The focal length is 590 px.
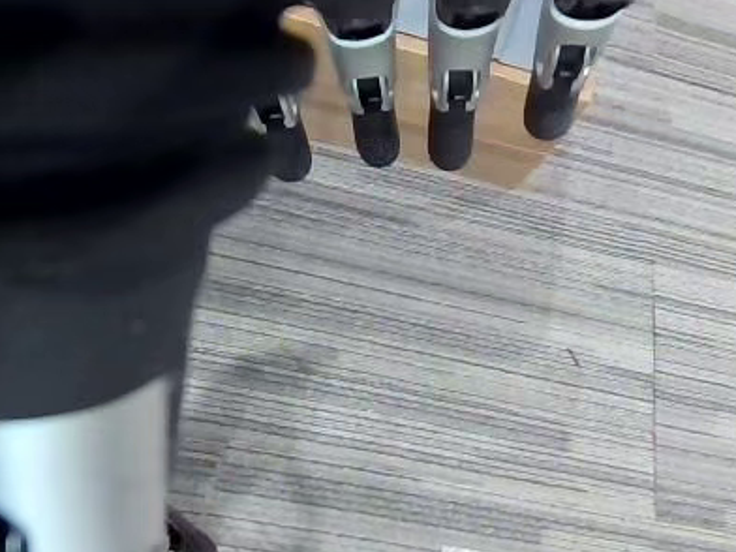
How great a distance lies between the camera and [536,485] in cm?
60.2

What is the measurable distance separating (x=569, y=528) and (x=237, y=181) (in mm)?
628

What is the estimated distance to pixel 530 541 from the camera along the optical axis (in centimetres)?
58.1

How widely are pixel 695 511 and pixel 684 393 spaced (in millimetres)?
123

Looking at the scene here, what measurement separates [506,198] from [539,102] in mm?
568

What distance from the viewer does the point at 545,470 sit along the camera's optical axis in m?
0.608

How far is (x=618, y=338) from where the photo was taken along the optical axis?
2.222ft

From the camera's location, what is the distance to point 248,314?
61.0 cm

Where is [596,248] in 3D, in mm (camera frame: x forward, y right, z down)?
(716, 276, -33)

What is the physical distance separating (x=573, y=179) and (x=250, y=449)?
1.659ft

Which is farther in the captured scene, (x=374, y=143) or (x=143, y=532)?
(x=374, y=143)

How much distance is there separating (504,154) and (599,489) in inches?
14.44

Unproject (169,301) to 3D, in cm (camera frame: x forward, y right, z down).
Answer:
(6.1, -2.1, 0.3)

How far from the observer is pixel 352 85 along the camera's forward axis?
17.6cm

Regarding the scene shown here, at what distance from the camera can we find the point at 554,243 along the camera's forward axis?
2.323 feet

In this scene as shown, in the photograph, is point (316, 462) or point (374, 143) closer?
point (374, 143)

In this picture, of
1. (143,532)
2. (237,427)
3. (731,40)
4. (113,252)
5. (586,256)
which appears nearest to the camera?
(113,252)

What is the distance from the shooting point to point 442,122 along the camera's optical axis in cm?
18.8

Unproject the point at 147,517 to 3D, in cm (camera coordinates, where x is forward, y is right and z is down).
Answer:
(8.3, -3.1, 3.3)

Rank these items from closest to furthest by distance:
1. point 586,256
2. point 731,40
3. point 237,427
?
point 237,427
point 586,256
point 731,40

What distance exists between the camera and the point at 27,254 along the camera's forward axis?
4.9cm

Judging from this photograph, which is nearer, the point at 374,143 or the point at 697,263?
the point at 374,143

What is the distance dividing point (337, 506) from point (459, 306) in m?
0.242
